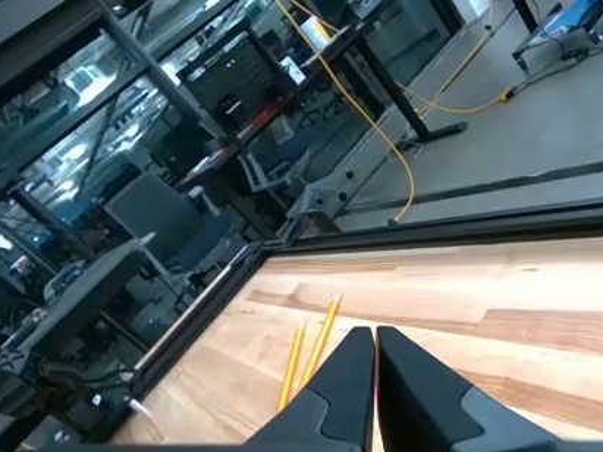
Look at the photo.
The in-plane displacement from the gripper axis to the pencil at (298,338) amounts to 0.045 m left and 0.199 m down.
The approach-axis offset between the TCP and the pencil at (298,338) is 0.358 m.
